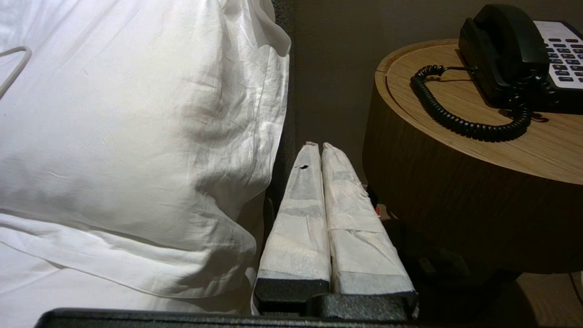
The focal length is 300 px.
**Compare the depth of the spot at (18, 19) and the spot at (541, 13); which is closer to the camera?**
spot at (18, 19)

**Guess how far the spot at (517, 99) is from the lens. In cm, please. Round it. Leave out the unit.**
36

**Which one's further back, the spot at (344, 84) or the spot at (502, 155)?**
spot at (344, 84)

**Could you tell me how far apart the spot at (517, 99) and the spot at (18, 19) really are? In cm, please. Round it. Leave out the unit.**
59

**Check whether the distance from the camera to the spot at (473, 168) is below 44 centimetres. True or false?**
true

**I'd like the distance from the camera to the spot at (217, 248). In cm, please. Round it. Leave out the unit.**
27

